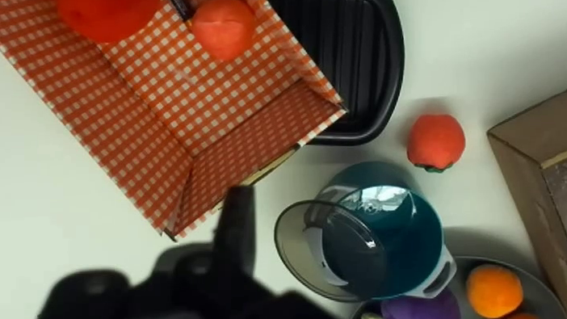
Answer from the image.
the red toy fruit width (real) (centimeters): 5.4
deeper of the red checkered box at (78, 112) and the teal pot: teal pot
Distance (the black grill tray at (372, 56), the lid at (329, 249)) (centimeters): 18.3
